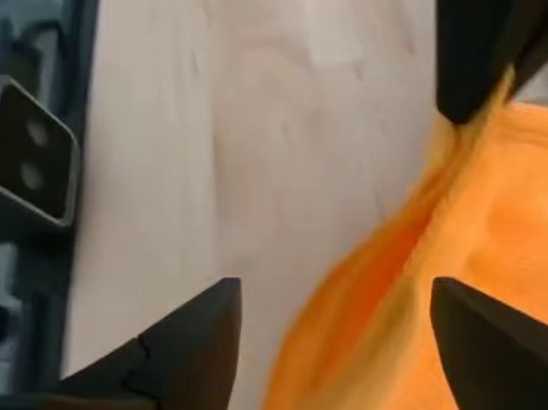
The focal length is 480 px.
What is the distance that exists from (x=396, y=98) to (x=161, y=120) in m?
0.10

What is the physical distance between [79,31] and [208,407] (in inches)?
8.86

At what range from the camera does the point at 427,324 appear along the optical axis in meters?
0.15

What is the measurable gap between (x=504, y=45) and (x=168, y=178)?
135 millimetres

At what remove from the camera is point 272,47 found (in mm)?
219

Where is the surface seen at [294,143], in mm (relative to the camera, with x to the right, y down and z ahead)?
(9, -25, 194)

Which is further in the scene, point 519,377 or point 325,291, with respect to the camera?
point 325,291

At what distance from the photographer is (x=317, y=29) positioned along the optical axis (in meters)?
0.22

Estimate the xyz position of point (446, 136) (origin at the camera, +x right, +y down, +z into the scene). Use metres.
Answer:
(0.049, -0.019, 0.130)

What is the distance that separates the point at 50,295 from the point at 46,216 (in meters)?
0.03

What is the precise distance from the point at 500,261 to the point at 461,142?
0.172ft

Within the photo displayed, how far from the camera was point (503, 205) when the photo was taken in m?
0.16

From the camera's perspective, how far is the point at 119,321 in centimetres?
17.3

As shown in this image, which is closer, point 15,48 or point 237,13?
point 15,48

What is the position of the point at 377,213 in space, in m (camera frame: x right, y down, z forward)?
(0.039, 0.003, 0.174)

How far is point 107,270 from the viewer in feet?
0.60

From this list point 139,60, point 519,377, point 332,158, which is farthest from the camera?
point 139,60

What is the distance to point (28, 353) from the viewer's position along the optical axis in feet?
0.56

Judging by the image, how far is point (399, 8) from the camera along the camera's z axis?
0.22 m

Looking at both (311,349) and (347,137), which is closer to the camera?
(311,349)

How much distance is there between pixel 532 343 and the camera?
0.229ft

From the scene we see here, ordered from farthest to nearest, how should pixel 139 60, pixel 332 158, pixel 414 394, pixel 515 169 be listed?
pixel 139 60 > pixel 332 158 > pixel 515 169 > pixel 414 394
